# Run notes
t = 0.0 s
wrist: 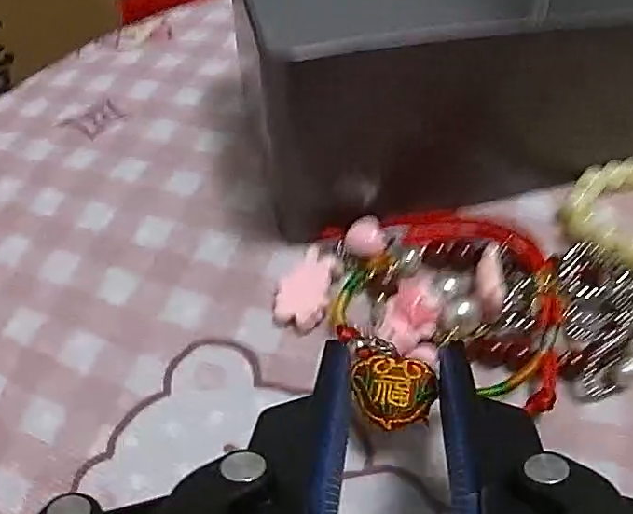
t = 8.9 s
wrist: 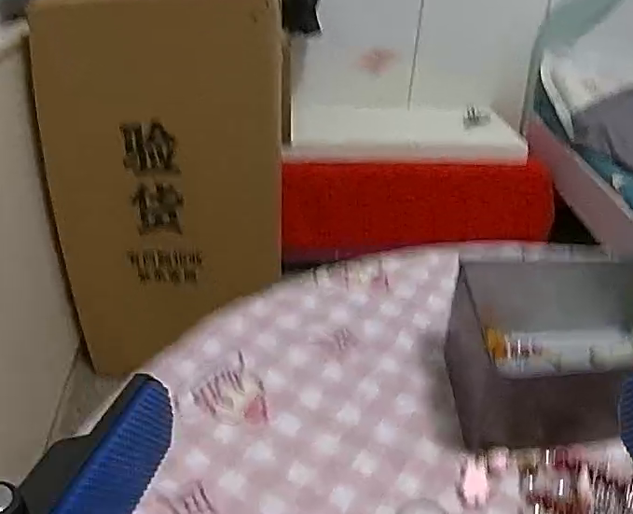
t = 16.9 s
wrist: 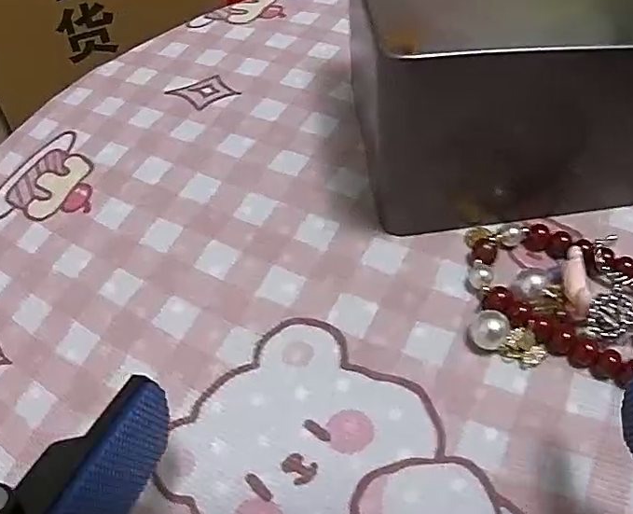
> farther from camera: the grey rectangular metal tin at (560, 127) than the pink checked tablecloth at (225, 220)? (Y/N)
N
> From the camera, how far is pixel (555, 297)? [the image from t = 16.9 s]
16 cm
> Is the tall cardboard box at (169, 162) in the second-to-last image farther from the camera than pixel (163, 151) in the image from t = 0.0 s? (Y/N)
Y
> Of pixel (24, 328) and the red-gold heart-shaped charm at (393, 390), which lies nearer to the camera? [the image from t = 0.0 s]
the red-gold heart-shaped charm at (393, 390)
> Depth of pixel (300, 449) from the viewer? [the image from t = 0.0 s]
8 cm
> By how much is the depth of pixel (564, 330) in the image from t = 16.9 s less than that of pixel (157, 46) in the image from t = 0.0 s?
11 cm
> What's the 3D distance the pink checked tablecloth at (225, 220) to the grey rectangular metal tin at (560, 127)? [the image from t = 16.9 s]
11 cm
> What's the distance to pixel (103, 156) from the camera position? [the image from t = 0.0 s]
21 cm
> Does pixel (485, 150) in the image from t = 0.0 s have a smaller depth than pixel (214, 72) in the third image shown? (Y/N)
Y
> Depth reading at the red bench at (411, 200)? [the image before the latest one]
146 cm
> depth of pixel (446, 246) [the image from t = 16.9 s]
18 cm
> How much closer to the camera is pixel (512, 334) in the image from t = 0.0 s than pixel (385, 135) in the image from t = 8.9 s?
133 cm
